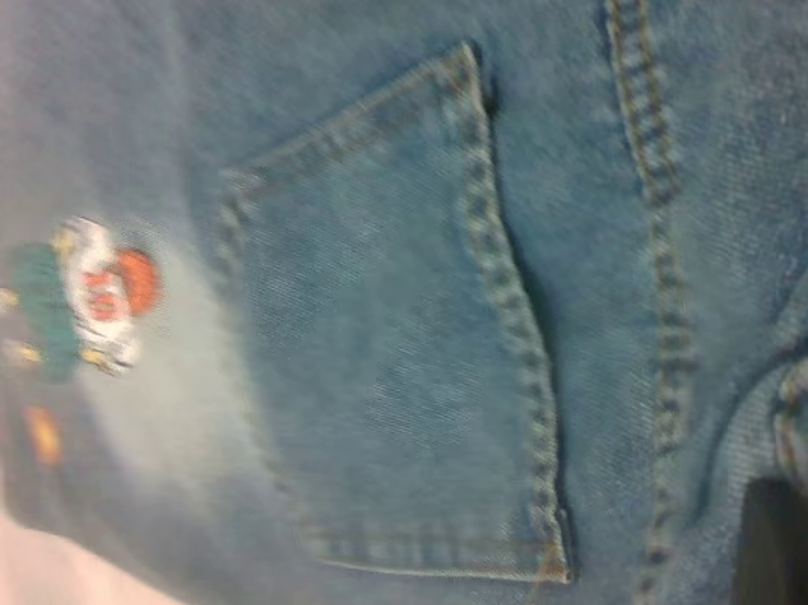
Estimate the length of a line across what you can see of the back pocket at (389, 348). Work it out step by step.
Real size: about 12.7 cm
Endpoints: (333, 116), (444, 576)
Size in pixels = sqrt((444 - 333)^2 + (576 - 116)^2) = 473 px
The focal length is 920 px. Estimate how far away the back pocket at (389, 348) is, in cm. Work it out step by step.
Distance = focal length * real size / size in pixels = 920 * 12.7 / 473 = 24.7 cm
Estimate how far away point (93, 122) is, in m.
0.336
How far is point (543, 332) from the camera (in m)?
0.210
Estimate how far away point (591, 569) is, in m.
0.211
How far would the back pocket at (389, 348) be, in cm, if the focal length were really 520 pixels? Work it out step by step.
Distance = focal length * real size / size in pixels = 520 * 12.7 / 473 = 14.0 cm
